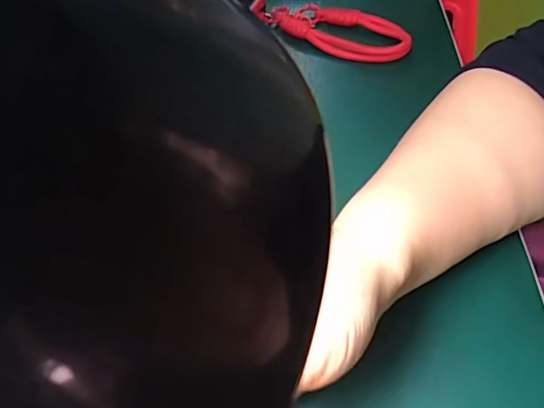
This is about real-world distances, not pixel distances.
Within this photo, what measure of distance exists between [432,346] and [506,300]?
0.044 m

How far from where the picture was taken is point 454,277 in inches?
10.13

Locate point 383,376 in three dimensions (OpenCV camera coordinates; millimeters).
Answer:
(53, 80, 242)

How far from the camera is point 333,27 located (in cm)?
42.2

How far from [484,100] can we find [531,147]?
0.033 meters

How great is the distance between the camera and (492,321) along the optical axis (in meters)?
0.247

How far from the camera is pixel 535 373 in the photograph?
0.233 metres

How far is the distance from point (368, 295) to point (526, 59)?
0.574ft

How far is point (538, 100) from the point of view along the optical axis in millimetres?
249

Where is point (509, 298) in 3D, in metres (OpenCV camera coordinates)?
(0.118, 0.046, 0.249)

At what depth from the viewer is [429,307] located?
254mm

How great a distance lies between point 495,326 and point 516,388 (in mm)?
28

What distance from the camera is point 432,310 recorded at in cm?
25.3

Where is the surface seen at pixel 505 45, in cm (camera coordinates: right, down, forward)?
(13.9, -9.4, 28.8)

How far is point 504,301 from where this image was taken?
0.250 meters

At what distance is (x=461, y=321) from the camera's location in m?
0.249
